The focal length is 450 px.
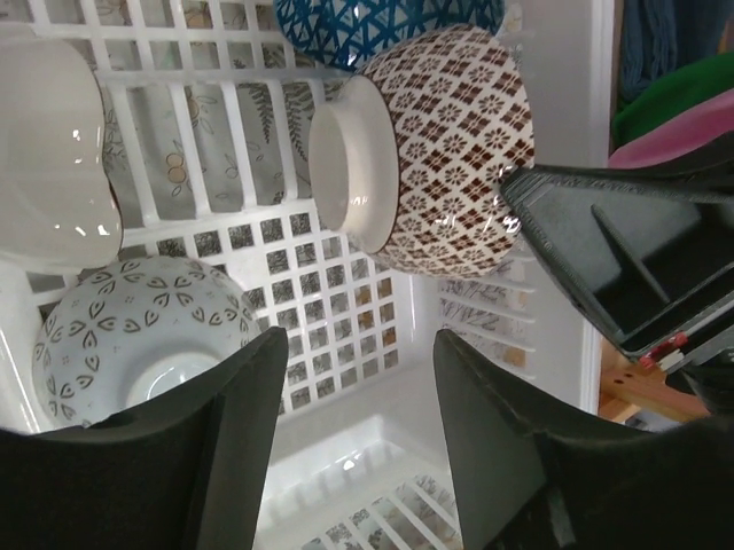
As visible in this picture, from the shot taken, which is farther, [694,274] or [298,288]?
[298,288]

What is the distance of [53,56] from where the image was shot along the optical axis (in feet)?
0.50

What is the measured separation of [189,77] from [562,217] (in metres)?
0.20

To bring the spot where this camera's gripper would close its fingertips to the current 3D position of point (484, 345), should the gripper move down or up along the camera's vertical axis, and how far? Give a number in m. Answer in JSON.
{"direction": "down", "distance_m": 0.025}

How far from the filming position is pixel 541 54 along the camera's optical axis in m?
0.22

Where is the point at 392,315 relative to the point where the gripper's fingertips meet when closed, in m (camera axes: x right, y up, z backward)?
(0.022, -0.007, -0.195)

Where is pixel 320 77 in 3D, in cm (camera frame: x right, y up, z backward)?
(-3.0, 12.5, -27.1)

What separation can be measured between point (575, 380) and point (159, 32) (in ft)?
0.97

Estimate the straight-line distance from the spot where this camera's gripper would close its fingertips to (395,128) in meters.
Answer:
0.08

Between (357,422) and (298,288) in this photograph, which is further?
(357,422)

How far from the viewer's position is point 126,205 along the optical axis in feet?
0.73

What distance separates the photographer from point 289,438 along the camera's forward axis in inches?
12.31

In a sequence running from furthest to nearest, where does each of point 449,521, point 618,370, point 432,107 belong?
point 618,370 → point 449,521 → point 432,107

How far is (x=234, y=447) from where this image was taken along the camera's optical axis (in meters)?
0.09

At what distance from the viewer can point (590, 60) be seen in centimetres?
20.6

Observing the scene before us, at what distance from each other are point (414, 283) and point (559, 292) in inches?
4.61

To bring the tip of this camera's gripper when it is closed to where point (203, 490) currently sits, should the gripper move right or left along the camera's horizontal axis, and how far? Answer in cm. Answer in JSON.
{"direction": "left", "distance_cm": 2.5}

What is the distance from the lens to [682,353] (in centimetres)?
17.1

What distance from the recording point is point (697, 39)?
44.0 cm

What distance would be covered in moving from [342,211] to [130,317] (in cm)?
11.0

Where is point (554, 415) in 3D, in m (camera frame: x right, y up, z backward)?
(0.033, -0.024, -0.078)

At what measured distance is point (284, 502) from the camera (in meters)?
0.30

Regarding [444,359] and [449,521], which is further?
[449,521]

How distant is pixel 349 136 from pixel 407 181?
3.1 cm

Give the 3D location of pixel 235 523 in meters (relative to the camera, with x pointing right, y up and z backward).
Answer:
(-0.029, -0.052, -0.095)

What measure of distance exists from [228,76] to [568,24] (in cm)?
17.6

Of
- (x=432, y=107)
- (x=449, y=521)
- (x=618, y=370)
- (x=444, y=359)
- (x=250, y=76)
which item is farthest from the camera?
(x=618, y=370)
